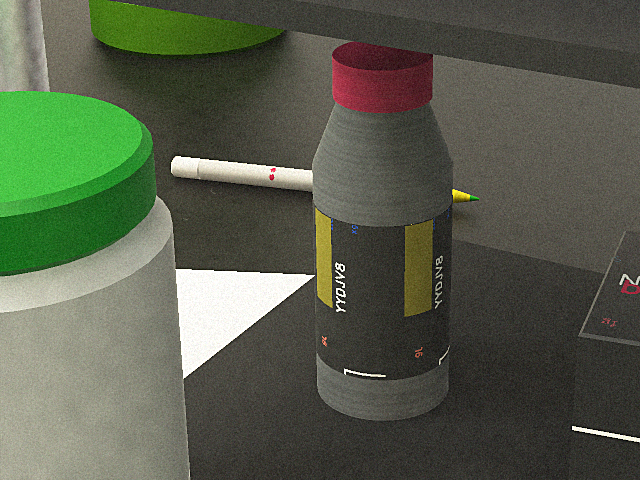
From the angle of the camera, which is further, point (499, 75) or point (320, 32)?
point (499, 75)

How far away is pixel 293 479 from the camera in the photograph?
1.435 feet

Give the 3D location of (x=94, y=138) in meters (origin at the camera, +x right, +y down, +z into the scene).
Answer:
(-0.045, -0.020, 0.294)

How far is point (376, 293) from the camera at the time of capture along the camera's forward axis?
445 millimetres

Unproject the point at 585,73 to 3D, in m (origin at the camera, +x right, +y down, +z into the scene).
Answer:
(0.054, -0.034, 0.300)

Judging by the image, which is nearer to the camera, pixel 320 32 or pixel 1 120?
pixel 1 120

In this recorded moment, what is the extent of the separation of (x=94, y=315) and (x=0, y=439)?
30mm

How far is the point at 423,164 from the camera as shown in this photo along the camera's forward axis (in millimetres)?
433

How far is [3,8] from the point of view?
36.8 centimetres

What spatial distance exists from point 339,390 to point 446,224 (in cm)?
6.5

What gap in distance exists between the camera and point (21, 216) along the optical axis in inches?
10.50

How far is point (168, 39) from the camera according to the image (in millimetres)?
803

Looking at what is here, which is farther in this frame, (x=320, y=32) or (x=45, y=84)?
(x=45, y=84)

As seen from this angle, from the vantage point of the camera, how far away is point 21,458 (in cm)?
28.5

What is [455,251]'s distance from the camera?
0.573 meters

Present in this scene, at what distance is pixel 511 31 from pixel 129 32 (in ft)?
1.733

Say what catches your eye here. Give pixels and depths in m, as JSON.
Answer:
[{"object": "bottle", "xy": [382, 238], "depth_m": 0.437}]
